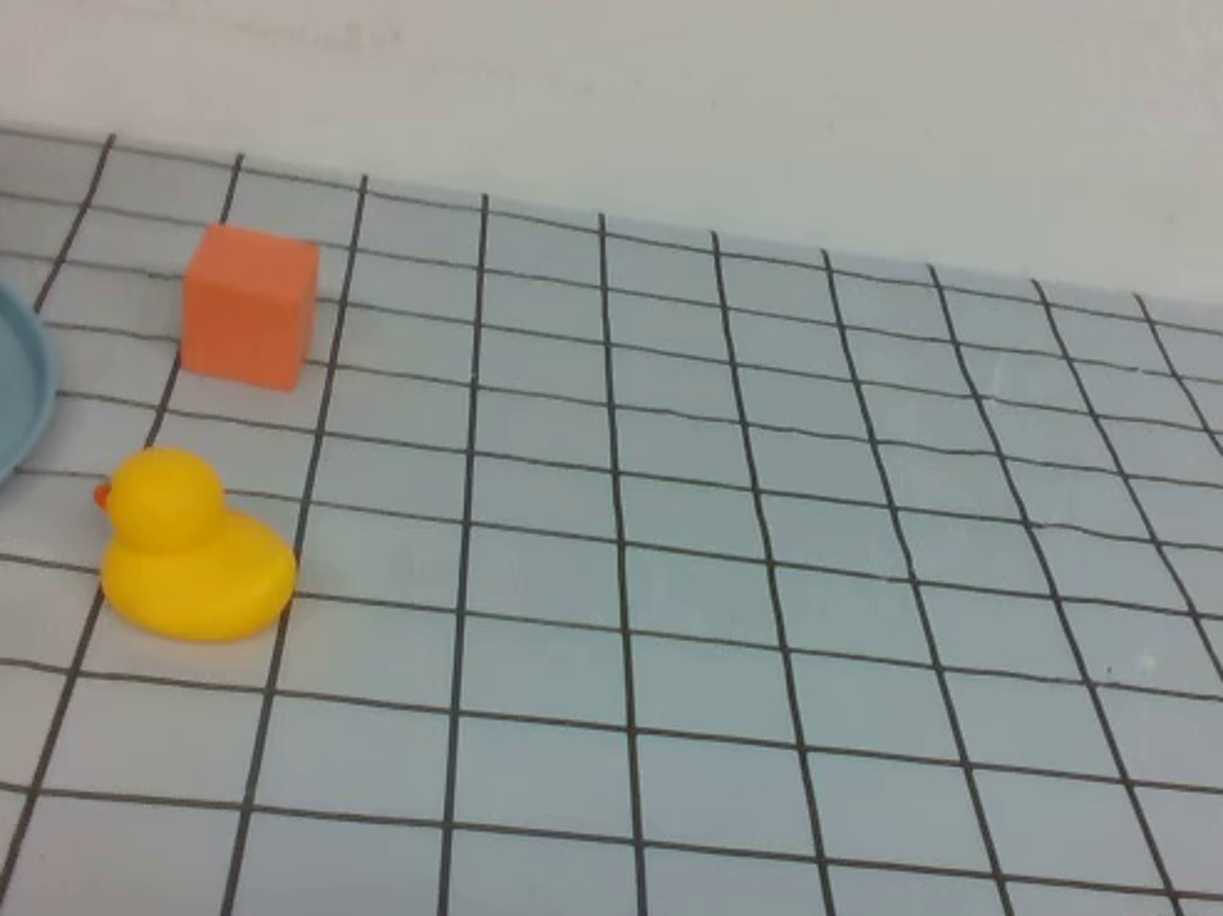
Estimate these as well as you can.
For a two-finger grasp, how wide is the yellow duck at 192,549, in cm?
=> 4.9 centimeters
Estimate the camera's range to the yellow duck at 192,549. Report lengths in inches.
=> Looks like 14.1 inches.
